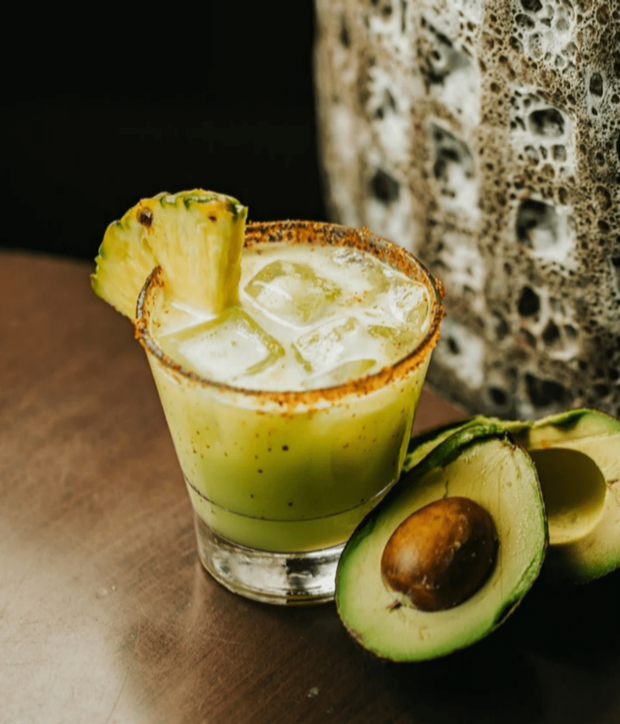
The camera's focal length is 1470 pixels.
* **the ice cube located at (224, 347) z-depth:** 44.9 centimeters
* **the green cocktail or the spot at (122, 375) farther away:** The spot at (122, 375)
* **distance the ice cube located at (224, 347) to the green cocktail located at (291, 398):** 4.0 centimeters
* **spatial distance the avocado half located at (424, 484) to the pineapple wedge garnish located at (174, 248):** 10.5 centimeters
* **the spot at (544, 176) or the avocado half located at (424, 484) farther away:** The spot at (544, 176)
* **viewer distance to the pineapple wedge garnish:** 45.3 centimeters
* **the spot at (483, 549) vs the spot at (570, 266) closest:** The spot at (483, 549)
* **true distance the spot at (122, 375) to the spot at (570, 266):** 17.7 centimeters
